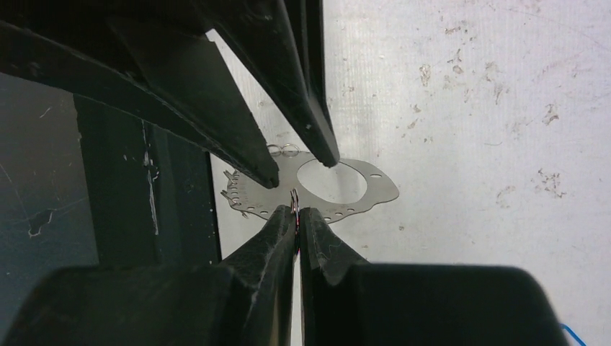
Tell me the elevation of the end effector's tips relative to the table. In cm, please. 17.7
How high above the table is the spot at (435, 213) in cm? 0.0
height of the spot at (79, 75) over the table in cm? 23.7
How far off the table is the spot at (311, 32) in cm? 19.1
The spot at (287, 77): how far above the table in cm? 22.2
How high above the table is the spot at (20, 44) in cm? 24.9
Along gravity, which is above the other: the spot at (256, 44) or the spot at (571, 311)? spot at (256, 44)
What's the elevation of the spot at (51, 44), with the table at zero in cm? 24.6
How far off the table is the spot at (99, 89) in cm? 23.1
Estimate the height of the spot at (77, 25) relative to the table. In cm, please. 24.4
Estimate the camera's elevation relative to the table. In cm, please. 32.4
